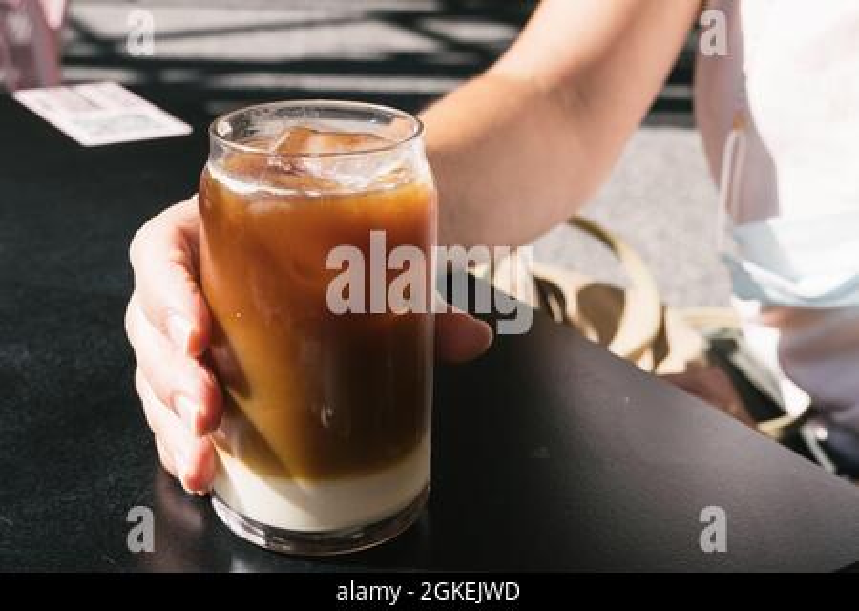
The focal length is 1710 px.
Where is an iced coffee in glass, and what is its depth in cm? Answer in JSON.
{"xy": [310, 346], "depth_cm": 50.8}
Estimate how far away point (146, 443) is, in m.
0.580
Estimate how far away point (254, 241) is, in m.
0.502
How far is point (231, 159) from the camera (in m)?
0.510
